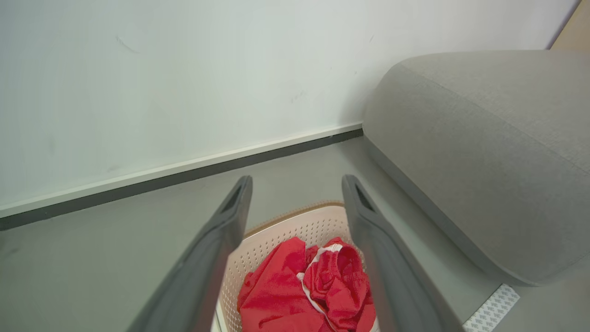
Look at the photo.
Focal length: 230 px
(1) between the spot at pixel (258, 117) and the spot at pixel (290, 320) which is further from camera
Solution: The spot at pixel (258, 117).
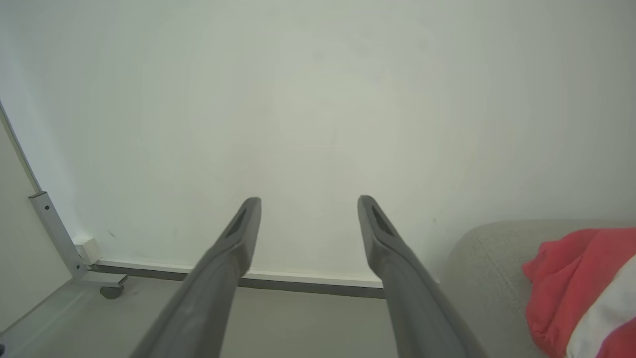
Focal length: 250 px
(2) between the spot at pixel (306, 97) and the spot at pixel (140, 325) which is further from camera
Solution: The spot at pixel (140, 325).
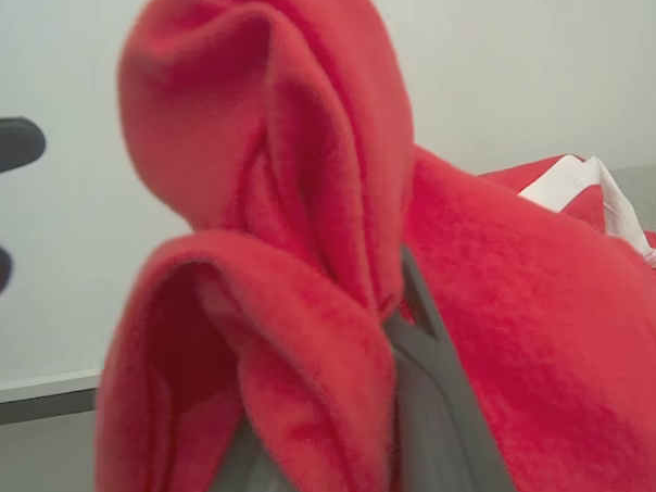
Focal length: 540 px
(3) between the spot at pixel (76, 152) and the spot at pixel (65, 3) which is further from camera
Solution: The spot at pixel (76, 152).
